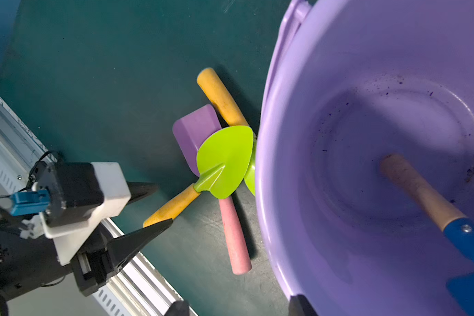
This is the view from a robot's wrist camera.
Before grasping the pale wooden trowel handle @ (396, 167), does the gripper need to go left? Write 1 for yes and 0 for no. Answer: 0
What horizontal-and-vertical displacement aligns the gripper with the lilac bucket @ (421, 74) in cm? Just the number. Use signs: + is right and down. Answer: [+18.1, -7.7]
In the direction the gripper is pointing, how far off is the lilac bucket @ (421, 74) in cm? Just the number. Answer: 17.8
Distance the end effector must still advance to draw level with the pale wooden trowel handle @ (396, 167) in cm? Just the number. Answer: 13.9
